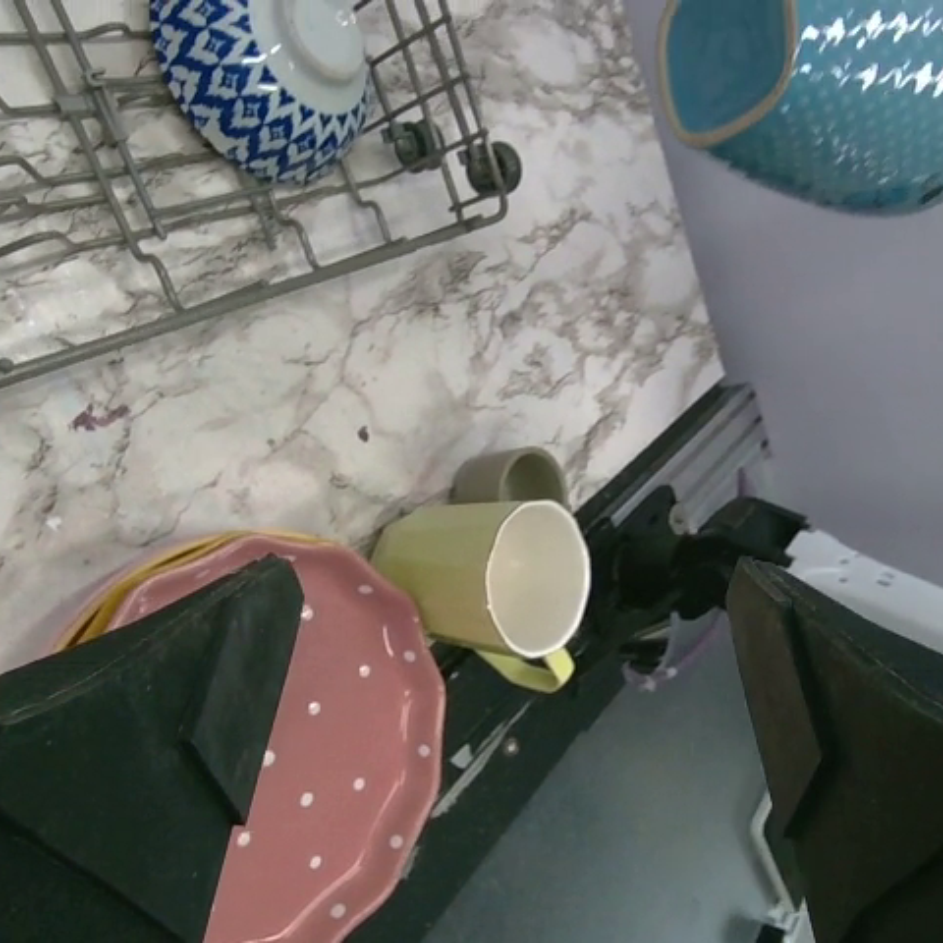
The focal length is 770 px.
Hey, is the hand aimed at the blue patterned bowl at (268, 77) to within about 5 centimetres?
nope

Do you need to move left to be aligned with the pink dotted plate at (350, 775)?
yep

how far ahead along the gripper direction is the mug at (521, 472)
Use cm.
24.8 centimetres

